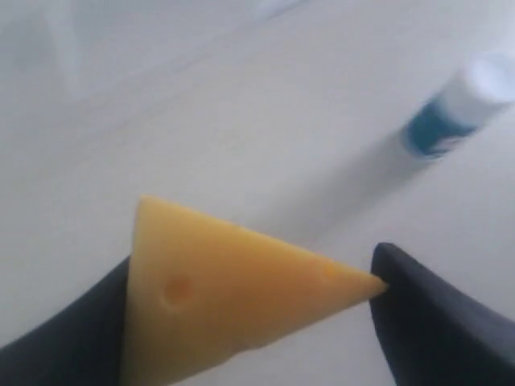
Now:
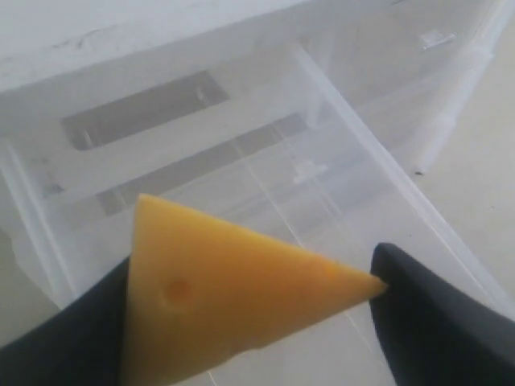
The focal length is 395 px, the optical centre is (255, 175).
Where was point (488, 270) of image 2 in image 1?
[396, 37]
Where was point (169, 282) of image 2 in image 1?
moved
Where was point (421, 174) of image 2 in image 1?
out of view
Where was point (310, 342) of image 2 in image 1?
[214, 86]
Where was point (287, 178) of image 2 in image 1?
out of view
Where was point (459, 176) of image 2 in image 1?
out of view
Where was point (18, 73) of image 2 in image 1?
out of view
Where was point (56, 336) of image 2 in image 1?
on the gripper
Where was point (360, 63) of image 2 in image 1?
out of view
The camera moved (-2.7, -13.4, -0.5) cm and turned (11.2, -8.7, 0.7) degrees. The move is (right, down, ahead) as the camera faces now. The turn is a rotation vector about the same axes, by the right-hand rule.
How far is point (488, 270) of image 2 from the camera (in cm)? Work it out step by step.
In image 1: (396, 37)
Lens distortion: small
Without the rotation = (396, 37) rotated by (-11.2, 8.7, -0.7) degrees = (458, 111)
Shift in y = 111 - 270 = -159 px
Pixels from centre = 111 - 175 = -64 px
Depth = (focal length * move down - pixels from centre * move ahead) / shift = (395 * (-13.4) - (-64) * (-0.5)) / (-159) = (-5293 - 32) / (-159) = -5325 / (-159) = 33.5 cm
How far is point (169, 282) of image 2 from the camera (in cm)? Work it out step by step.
In image 1: it moved, so can't triangulate
Depth by eye ~ 8.9 cm
